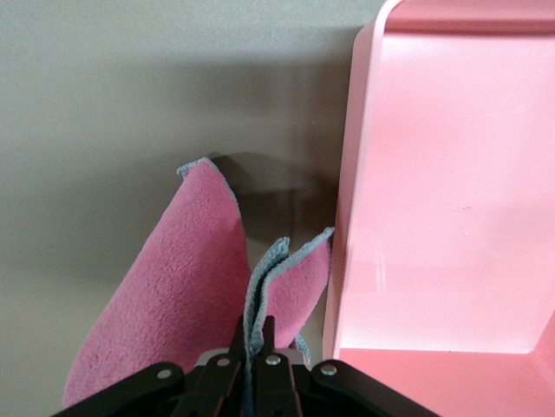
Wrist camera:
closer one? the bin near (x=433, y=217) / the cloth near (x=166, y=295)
cloth
